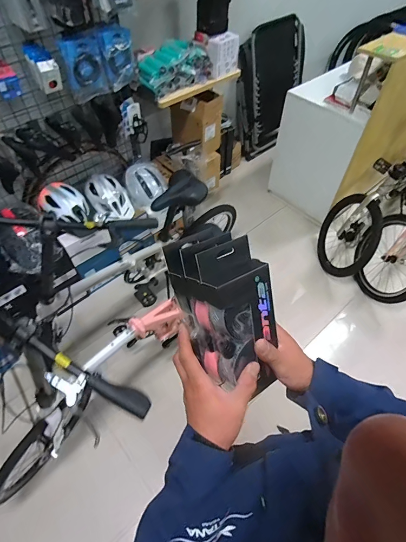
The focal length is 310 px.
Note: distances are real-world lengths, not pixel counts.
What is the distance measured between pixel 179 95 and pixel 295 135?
77.9cm

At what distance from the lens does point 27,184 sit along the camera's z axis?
1.548m

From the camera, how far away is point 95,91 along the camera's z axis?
1371 mm

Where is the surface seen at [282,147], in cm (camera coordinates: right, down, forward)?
(51.4, -80.1, 203.4)

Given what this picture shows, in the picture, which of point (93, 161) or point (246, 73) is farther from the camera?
point (246, 73)

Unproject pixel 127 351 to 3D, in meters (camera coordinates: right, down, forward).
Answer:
(-0.352, 0.375, 1.464)

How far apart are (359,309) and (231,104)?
162.1cm

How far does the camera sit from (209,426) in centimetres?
41.4

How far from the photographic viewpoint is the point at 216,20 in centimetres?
153.7

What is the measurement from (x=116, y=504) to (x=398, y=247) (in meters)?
2.172

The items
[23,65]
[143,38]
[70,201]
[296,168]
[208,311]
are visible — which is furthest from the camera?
[296,168]

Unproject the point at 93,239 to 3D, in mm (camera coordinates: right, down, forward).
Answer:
(-542, -157, 1553)

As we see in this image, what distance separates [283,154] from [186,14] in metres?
0.945

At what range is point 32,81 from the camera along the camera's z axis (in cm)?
125.6

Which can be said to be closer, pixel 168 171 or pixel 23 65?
pixel 23 65

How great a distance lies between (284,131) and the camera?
194.9 centimetres

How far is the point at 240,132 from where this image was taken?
239.3 cm

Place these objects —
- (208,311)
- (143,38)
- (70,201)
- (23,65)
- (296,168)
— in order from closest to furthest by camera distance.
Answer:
1. (208,311)
2. (23,65)
3. (70,201)
4. (143,38)
5. (296,168)

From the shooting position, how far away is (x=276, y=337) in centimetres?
47.2

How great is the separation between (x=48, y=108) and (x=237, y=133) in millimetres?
1429

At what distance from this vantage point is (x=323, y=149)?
1836 mm

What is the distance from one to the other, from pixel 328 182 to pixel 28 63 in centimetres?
165.0

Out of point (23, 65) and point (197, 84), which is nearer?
point (23, 65)
